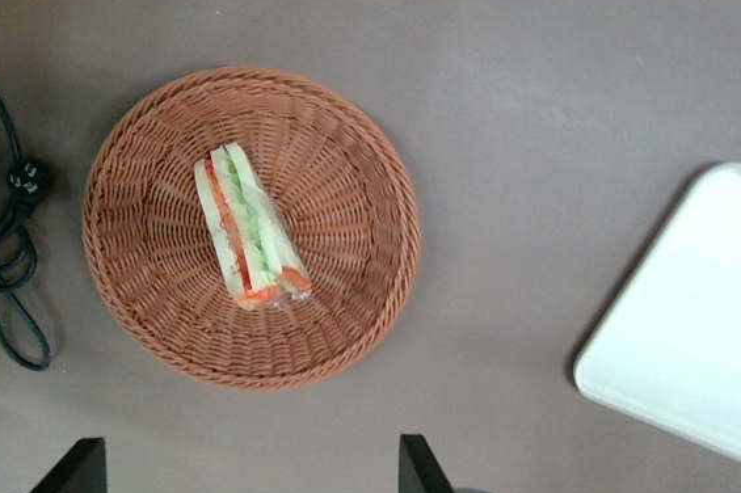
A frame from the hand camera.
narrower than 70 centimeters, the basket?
yes

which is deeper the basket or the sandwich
The basket sits farther back.

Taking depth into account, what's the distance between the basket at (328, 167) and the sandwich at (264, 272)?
I get 13.4 centimeters.

